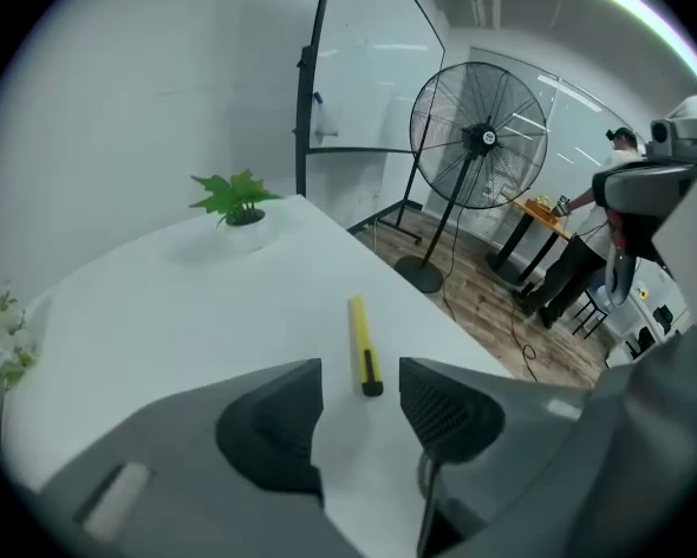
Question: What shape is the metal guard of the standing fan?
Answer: Round, like a circle

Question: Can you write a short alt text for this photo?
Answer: A gripper reaches toward a yellow and black tool on a white table, with a plant, a standing fan and a person in the background.

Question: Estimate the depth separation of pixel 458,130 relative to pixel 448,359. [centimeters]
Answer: 49.0 cm.

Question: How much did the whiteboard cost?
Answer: Can't tell from the photo

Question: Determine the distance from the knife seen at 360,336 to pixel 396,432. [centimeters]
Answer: 7.8 cm.

